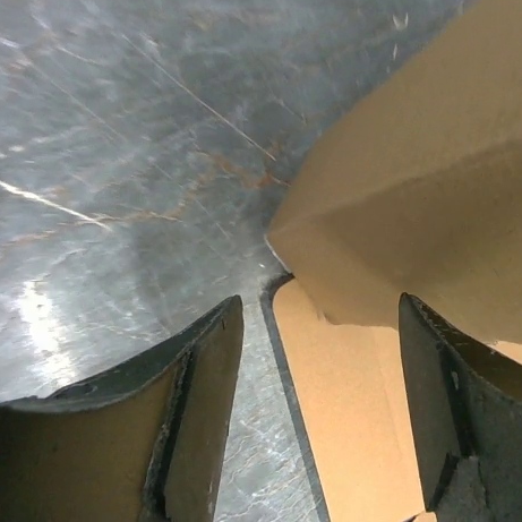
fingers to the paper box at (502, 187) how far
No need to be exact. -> approximately 8cm
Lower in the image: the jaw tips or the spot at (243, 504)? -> the spot at (243, 504)
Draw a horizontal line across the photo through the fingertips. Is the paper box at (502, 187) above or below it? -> above
